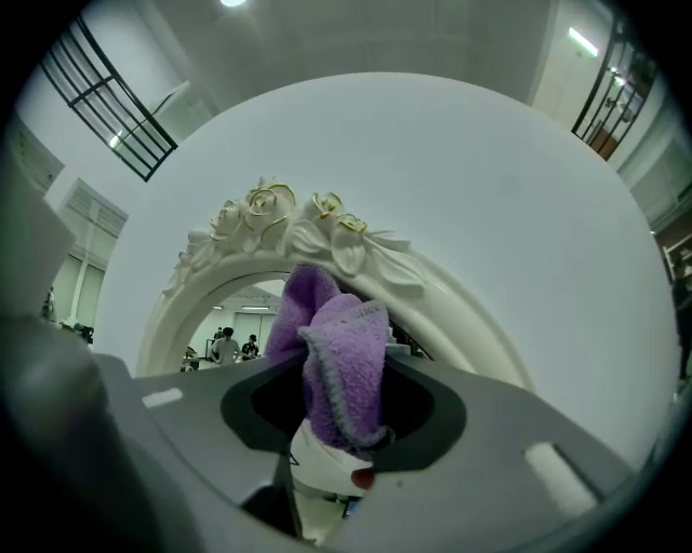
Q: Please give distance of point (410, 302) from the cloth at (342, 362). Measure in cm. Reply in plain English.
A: About 5.6 centimeters.
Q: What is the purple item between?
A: The gripper's jaws
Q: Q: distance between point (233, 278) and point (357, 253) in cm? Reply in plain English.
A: Best guess: 14.8 centimeters.
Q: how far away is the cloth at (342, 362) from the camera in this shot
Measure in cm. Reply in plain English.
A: Somewhere near 7.0 centimeters.
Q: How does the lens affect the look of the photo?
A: It gives a wide fisheye view with curved distortion and dark corners.
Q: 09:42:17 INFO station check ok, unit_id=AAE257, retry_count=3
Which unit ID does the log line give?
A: AAE257
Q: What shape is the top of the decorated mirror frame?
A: The top of the mirror frame is curved like an arch.
